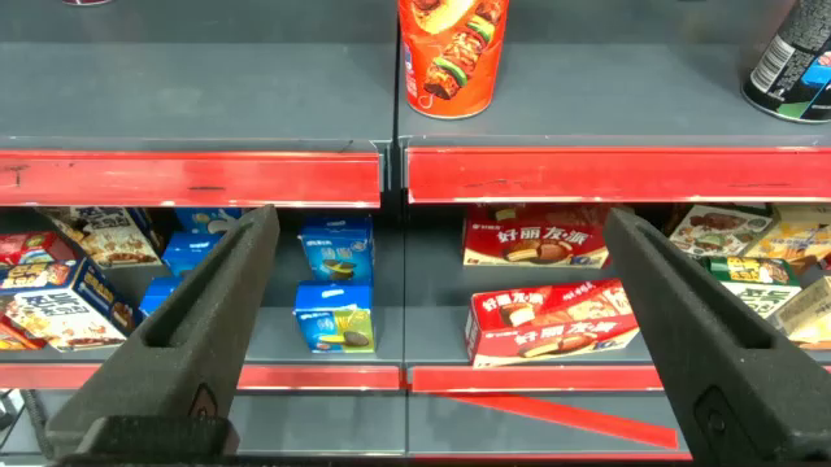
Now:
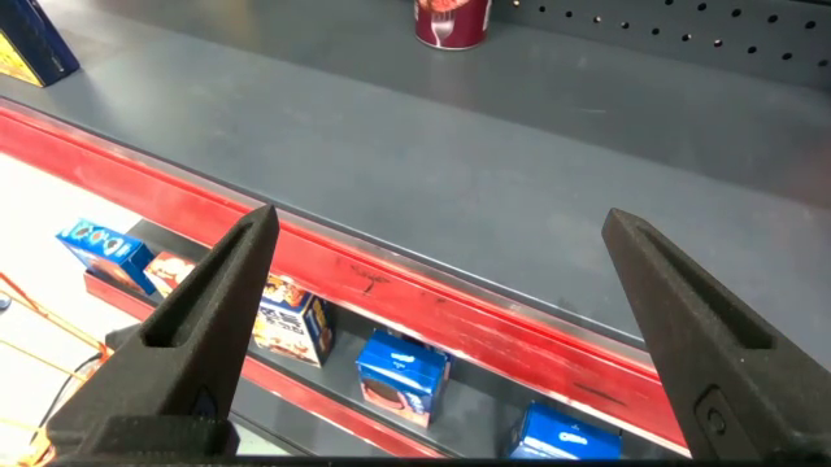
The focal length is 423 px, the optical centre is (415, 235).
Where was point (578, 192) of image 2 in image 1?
[185, 72]
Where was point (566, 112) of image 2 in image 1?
[191, 21]
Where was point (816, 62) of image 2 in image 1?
out of view
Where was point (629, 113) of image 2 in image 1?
[244, 12]
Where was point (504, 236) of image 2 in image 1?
[114, 114]
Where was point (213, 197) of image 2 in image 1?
out of view
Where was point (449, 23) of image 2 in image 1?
out of view
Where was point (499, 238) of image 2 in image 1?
[109, 115]
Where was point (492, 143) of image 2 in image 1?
[119, 55]
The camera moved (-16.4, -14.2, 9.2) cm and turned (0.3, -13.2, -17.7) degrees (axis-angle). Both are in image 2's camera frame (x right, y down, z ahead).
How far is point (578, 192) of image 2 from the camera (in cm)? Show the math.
In image 1: (185, 72)
Lens distortion: small
Without the rotation = (185, 72) rotated by (-0.3, 13.2, 17.7) degrees = (351, 44)
Shift in x = 351 - 578 = -227 px
Pixels from centre = 351 - 415 = -64 px
Depth = (focal length · move right - pixels from centre · move ahead) / shift = (423 · (-16.4) - (-64) · 9.2) / (-227) = (-6937.2 - (-588.8)) / (-227) = -6348.4 / (-227) = 28.0 cm
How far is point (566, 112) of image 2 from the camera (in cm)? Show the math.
In image 1: (191, 21)
Lens distortion: small
Without the rotation = (191, 21) rotated by (-0.3, 13.2, 17.7) degrees = (370, -1)
Shift in x = 370 - 566 = -196 px
Pixels from centre = 370 - 415 = -45 px
Depth = (focal length · move right - pixels from centre · move ahead) / shift = (423 · (-16.4) - (-45) · 9.2) / (-196) = (-6937.2 - (-414)) / (-196) = -6523.2 / (-196) = 33.3 cm
